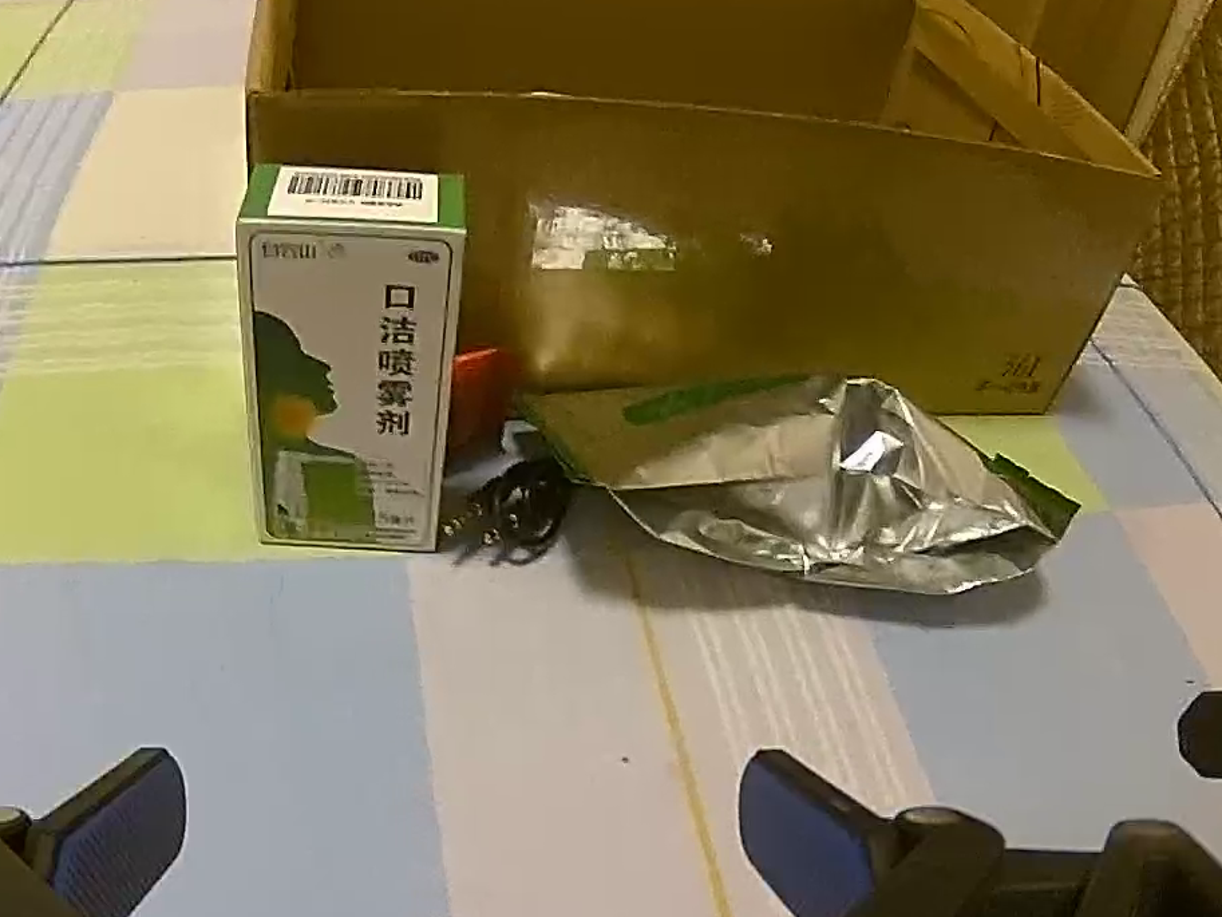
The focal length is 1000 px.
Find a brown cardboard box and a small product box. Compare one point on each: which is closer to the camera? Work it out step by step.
Brown cardboard box: pixel (799, 161), depth ≈ 28.0 cm
Small product box: pixel (345, 259), depth ≈ 23.4 cm
Comparison: 23.4 < 28.0
Closer to the camera: small product box
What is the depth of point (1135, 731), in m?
0.281
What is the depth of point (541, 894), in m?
0.238
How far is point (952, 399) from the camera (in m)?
0.374
